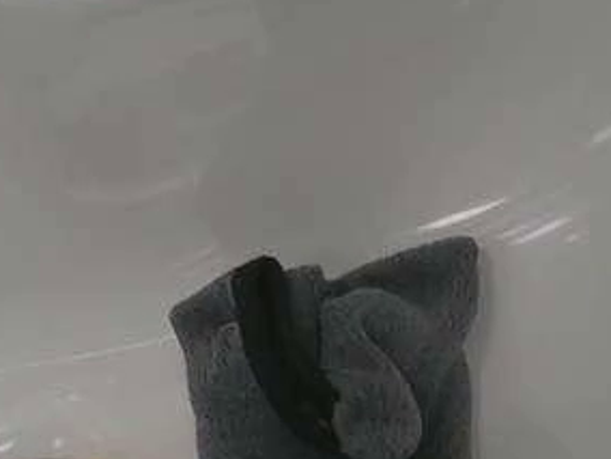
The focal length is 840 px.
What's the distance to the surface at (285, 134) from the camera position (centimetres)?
~23.6 centimetres.
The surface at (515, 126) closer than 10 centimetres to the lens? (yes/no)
No.
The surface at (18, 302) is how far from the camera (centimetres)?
~27.0 centimetres.
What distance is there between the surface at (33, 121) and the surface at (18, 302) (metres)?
~0.066 metres.
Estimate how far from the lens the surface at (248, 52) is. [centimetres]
~22.2 centimetres.
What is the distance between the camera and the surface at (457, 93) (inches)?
~8.9 inches.
